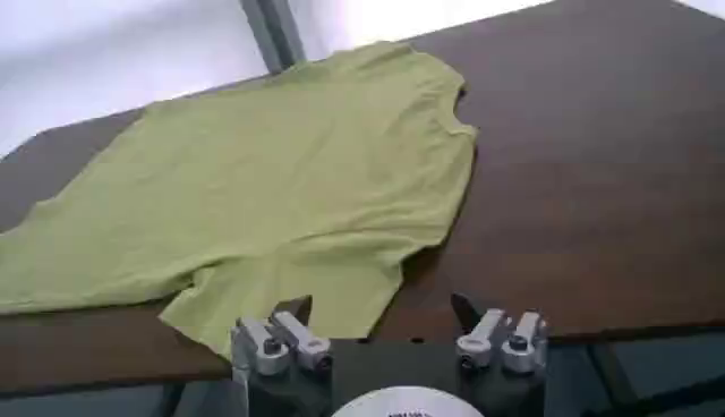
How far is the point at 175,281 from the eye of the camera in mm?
343

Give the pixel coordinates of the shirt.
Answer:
(283, 193)
